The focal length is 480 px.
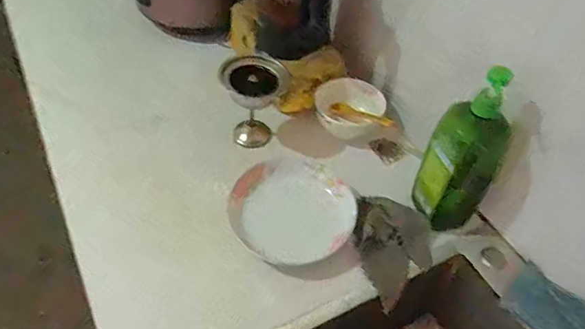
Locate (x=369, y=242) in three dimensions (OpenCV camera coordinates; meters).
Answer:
(0.114, 0.116, 0.712)

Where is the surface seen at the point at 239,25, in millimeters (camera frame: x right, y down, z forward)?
(-103, -267, 919)

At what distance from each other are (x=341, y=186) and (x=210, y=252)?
23.0cm

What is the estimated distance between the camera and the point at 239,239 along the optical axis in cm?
73.3

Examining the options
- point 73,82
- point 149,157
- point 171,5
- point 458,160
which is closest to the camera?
point 458,160

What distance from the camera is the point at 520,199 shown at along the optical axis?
26.86 inches

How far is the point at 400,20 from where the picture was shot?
83.9 centimetres

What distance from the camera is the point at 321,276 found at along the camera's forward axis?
2.261 feet

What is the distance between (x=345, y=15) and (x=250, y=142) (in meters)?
0.302

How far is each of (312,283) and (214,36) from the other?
647 millimetres

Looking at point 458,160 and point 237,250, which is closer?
point 458,160

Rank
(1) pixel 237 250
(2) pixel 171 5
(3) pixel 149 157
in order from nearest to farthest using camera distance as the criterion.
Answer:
(1) pixel 237 250 < (3) pixel 149 157 < (2) pixel 171 5

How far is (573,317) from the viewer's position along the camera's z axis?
2.137 ft

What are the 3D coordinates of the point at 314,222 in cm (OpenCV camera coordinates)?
(3.3, 8.9, 73.0)

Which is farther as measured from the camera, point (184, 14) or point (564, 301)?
point (184, 14)

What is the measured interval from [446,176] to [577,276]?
28.3 centimetres

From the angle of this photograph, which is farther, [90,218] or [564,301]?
[90,218]

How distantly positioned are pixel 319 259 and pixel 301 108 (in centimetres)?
29.0

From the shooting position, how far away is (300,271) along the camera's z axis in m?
0.696

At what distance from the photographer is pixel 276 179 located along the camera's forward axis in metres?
0.777

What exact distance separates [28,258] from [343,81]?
1.274m

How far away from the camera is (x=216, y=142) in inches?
33.02

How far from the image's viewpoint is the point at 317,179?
2.546 feet
